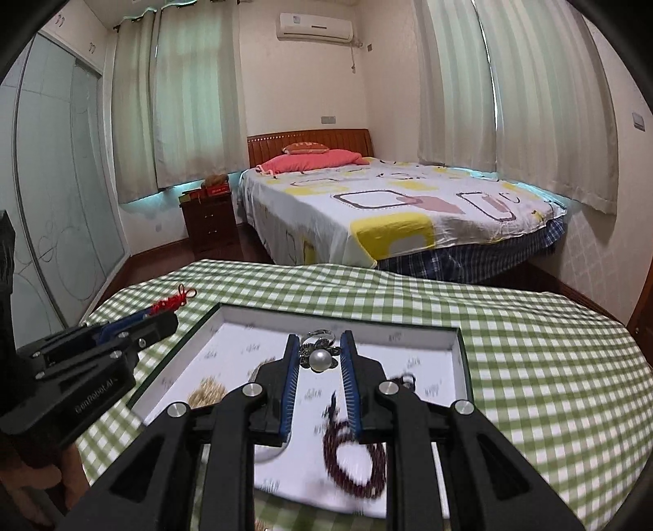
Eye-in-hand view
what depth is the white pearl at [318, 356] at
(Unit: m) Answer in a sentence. Its depth is about 0.11 m.
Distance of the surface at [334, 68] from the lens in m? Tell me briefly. 2.03 m.
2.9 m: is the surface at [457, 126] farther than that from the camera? No.
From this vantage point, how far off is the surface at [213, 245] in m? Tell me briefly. Maybe 2.08 m.
